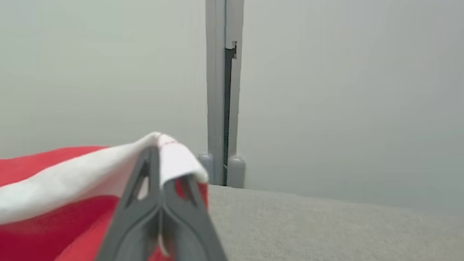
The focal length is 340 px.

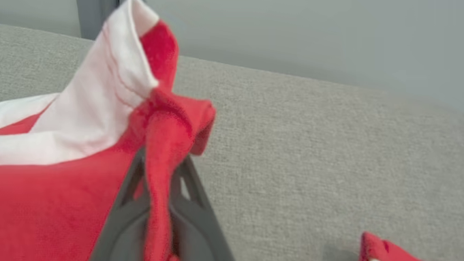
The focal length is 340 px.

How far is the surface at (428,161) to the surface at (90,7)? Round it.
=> Roughly 48 cm in a straight line.
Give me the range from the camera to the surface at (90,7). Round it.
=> About 50 cm.
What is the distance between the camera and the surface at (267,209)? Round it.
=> Approximately 21 cm.
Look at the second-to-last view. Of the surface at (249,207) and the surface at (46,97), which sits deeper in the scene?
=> The surface at (46,97) is deeper.
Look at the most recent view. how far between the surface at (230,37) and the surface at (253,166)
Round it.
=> That's roughly 39 cm.
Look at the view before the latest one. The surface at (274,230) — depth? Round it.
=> Approximately 42 cm.
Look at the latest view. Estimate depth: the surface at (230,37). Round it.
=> I'd say 57 cm.
